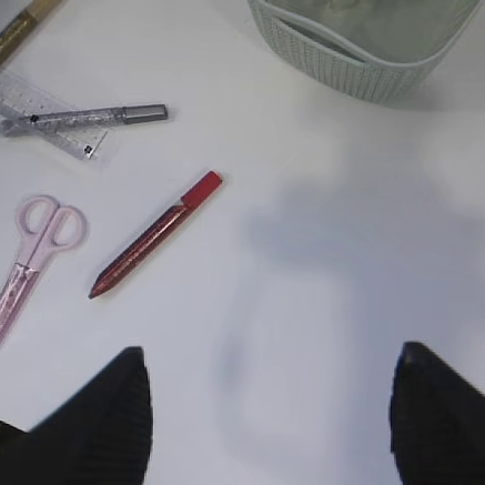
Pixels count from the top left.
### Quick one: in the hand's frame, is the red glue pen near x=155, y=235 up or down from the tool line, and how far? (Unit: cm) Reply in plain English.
In the tool frame, the vertical correction needed to align with the red glue pen near x=155, y=235 is 9 cm down.

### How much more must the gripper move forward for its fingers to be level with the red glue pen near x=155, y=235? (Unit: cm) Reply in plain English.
The forward offset of the red glue pen near x=155, y=235 from the gripper's fingertips along the gripper's pointing direction is 27 cm.

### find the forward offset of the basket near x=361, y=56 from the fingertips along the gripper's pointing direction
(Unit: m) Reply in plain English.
Moving straight along its axis, the tool tip reaches the level of the basket near x=361, y=56 after 0.25 m.

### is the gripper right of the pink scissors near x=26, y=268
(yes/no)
yes

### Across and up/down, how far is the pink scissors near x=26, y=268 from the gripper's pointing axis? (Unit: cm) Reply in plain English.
To center the pink scissors near x=26, y=268 on the tool axis, the gripper moves 18 cm left and 11 cm down.

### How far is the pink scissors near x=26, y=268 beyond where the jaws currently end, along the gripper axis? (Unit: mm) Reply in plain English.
For the fingertips to be even with the pink scissors near x=26, y=268, the arm must advance 274 mm.

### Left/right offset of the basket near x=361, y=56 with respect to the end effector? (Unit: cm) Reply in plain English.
I need to move sideways to line up with the basket near x=361, y=56, and the move is 6 cm right.

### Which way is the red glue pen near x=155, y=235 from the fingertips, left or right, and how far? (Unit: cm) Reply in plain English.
The horizontal offset in the image from the tool tip to the red glue pen near x=155, y=235 is 8 cm left.

